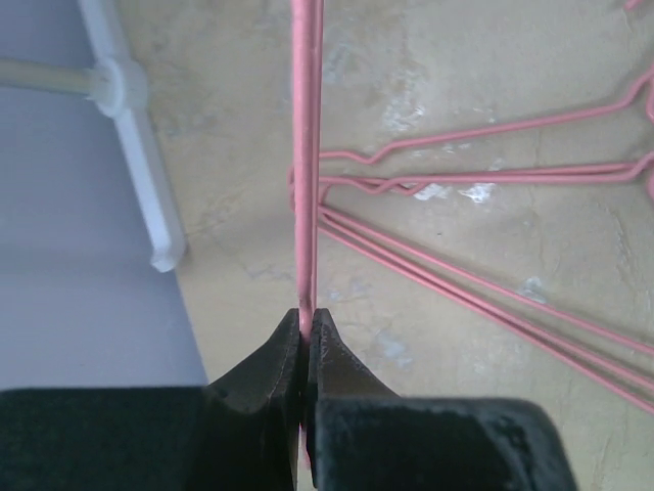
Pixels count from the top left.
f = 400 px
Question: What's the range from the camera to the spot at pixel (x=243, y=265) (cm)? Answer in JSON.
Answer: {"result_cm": 37.0}

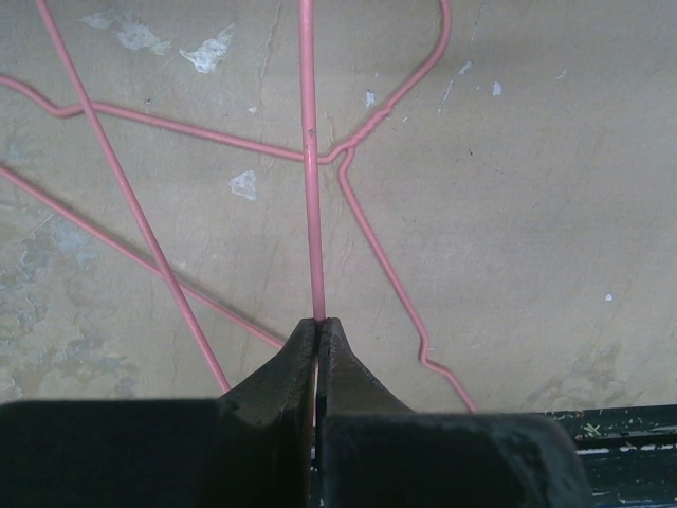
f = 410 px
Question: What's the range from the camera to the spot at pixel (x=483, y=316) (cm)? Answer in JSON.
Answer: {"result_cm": 28.1}

